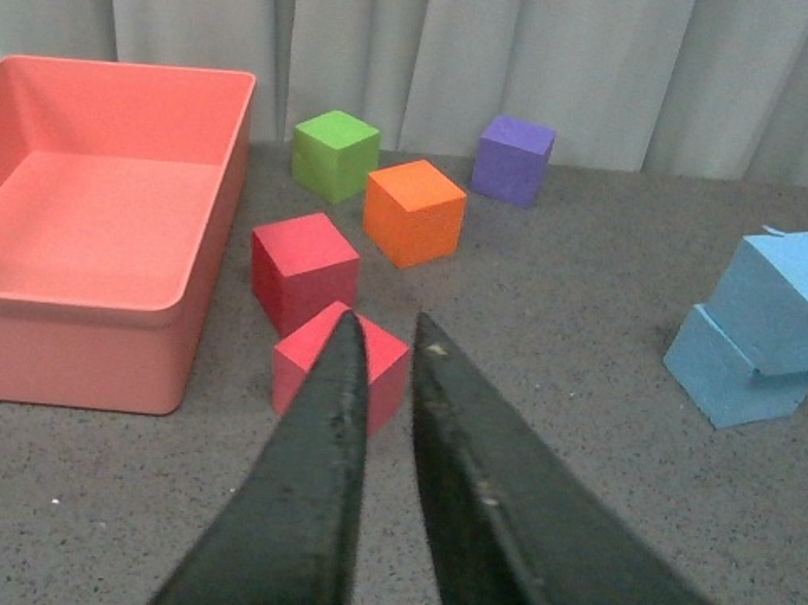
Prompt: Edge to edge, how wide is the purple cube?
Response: 64 millimetres.

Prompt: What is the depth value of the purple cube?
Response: 626 millimetres.

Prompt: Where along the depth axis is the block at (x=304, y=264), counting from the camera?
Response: 467 millimetres.

